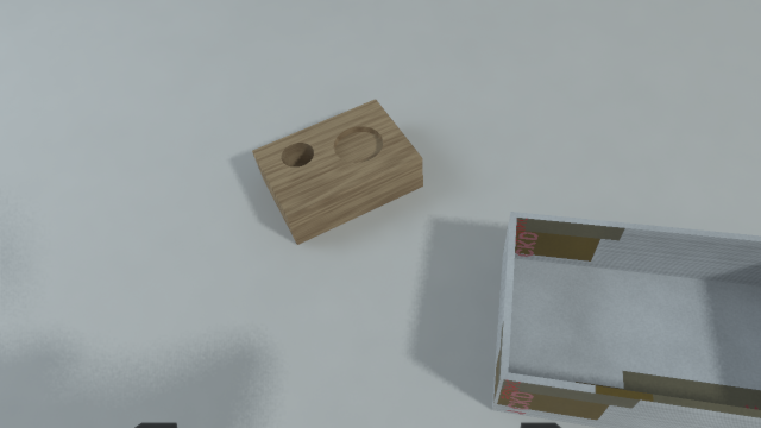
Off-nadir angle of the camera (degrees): 37 degrees
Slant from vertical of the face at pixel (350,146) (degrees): 90 degrees
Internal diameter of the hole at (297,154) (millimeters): 14 mm
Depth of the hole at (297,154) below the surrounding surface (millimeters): 13 mm
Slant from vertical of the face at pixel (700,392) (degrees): 90 degrees
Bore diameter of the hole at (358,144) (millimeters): 22 mm
